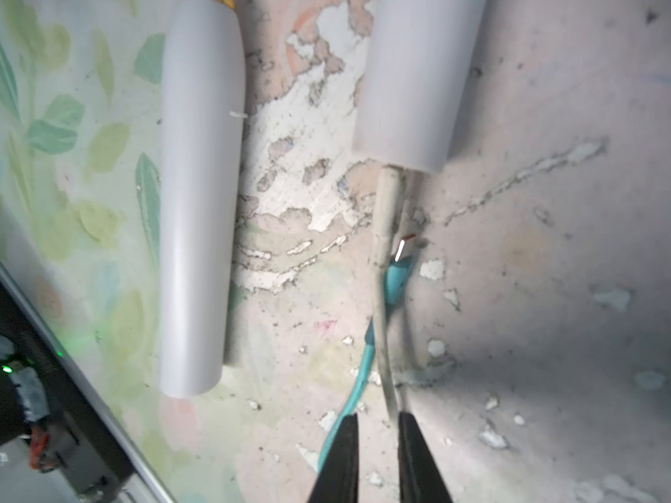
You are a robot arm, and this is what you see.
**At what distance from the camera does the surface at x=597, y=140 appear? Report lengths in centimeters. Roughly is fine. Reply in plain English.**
In this image, the depth of the surface at x=597, y=140 is roughly 7 centimetres.

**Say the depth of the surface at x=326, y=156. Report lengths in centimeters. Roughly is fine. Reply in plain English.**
Seen from the camera, the surface at x=326, y=156 lies at a depth of 10 centimetres.

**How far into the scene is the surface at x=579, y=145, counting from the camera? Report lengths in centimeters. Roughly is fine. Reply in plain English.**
The distance from the camera to the surface at x=579, y=145 is 7 centimetres.

